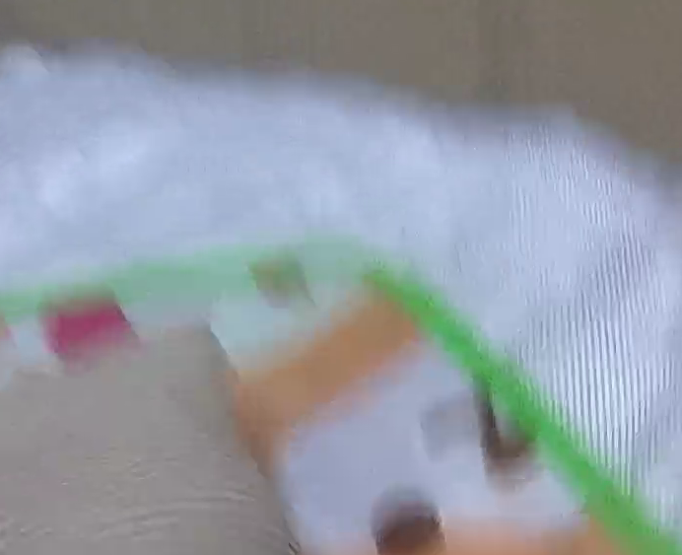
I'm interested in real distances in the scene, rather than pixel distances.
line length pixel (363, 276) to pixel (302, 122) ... 20 cm
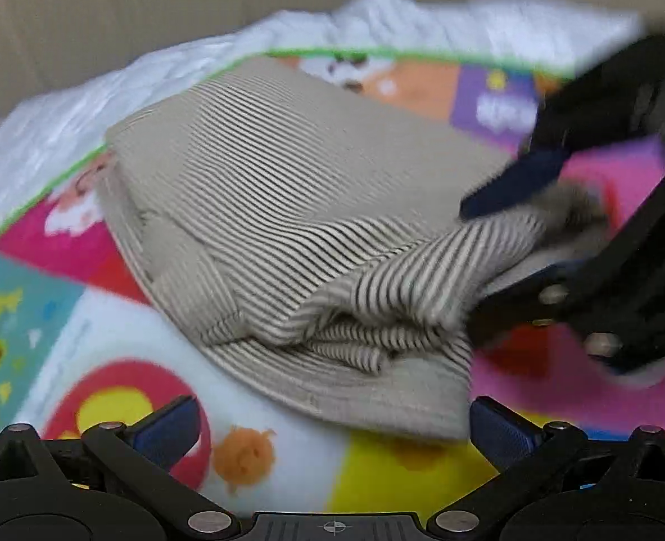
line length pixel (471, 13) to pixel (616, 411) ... 53 cm
